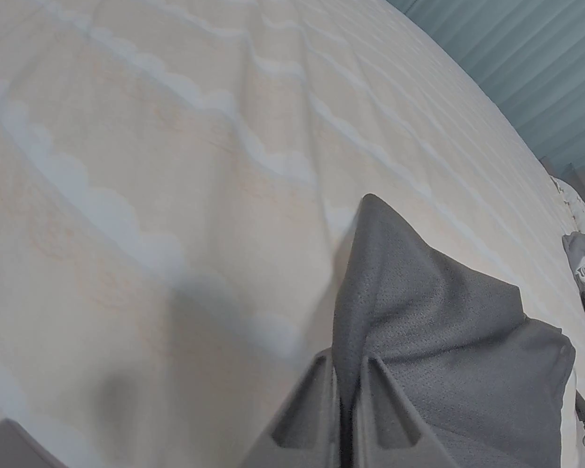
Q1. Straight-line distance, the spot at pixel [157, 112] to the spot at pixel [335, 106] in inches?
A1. About 4.8 in

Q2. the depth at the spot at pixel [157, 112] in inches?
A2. About 4.2 in

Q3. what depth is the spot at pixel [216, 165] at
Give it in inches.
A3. About 4.2 in

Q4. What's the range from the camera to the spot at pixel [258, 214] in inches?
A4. About 4.1 in

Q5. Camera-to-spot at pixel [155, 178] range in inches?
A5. About 3.7 in

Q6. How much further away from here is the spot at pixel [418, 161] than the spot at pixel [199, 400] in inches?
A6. About 5.1 in

